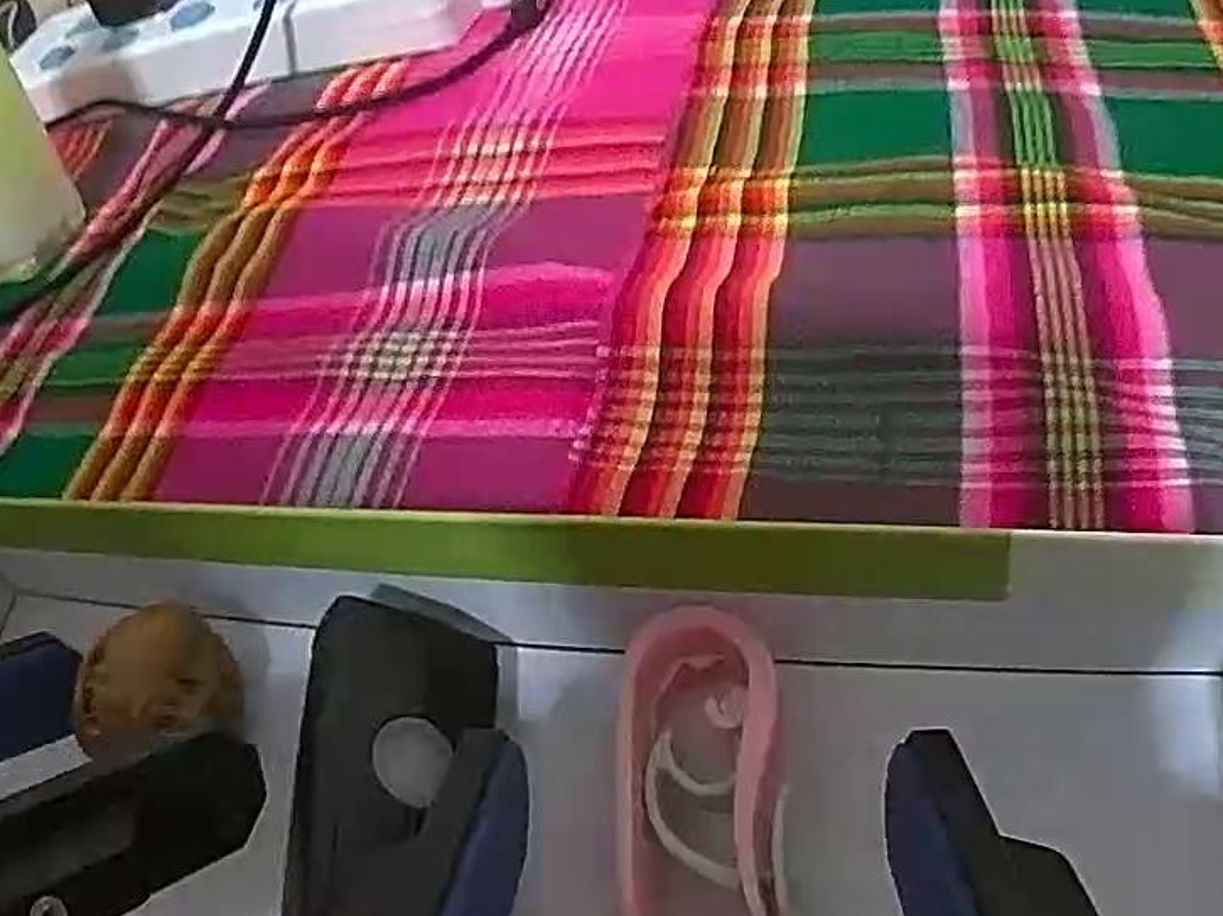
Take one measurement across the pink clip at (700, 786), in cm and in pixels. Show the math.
Actual span: about 2.0 cm
Endpoints: (618, 791), (775, 782)
Span in the image = sqrt((775 - 618)^2 + (791 - 782)^2) = 157 px
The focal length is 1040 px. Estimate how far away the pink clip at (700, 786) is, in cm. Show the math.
Depth = focal length * actual span / span in the image = 1040 * 2.0 / 157 = 13.2 cm
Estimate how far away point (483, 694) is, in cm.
14.7
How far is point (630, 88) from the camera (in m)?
0.265
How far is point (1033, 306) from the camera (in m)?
0.190
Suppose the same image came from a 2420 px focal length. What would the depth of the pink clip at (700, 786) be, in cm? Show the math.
Depth = focal length * actual span / span in the image = 2420 * 2.0 / 157 = 30.8 cm
